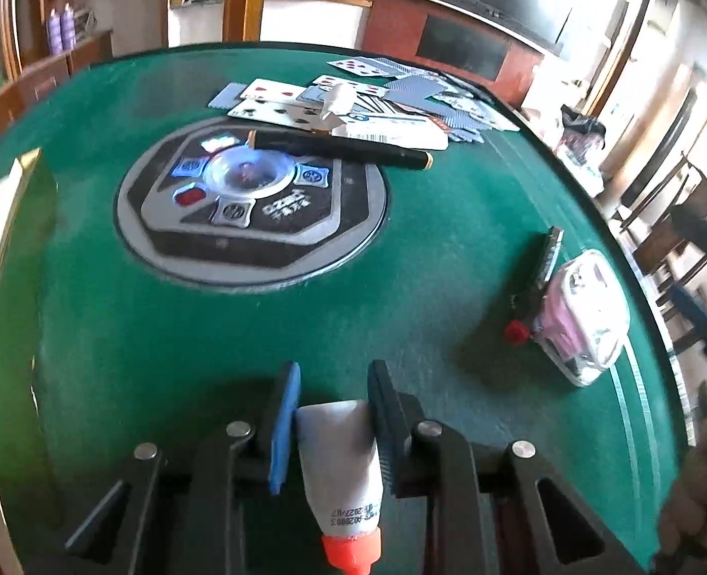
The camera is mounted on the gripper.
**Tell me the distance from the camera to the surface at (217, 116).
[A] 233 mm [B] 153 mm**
A

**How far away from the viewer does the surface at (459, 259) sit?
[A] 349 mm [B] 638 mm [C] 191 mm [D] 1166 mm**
C

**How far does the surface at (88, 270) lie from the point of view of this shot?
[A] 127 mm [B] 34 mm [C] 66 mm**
A

